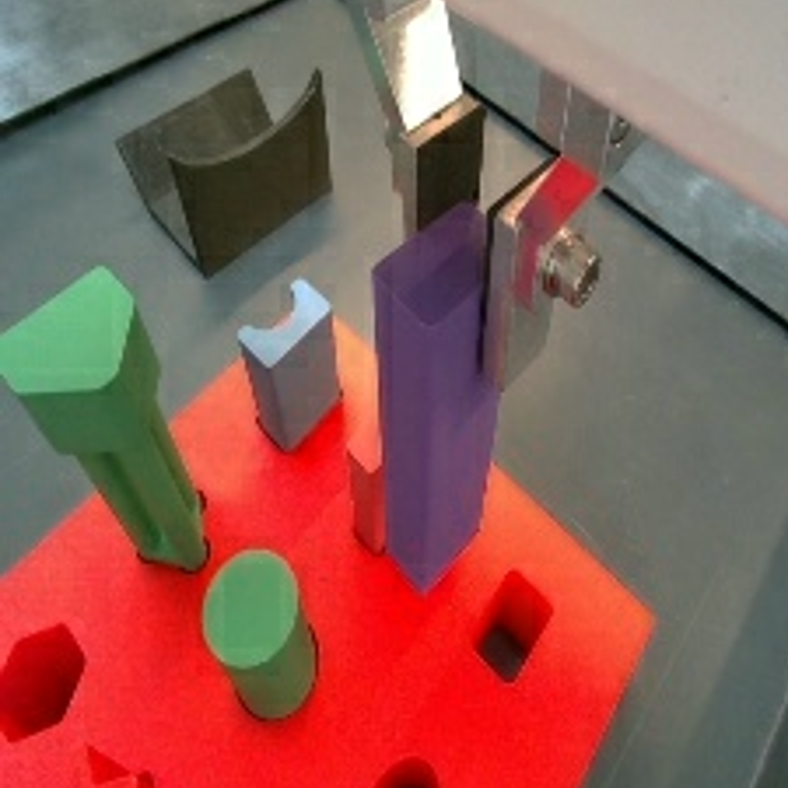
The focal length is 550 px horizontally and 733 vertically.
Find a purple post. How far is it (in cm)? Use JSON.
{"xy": [436, 404], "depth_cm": 14.1}
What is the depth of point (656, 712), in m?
0.276
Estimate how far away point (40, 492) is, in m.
0.314
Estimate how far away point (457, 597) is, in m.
0.246
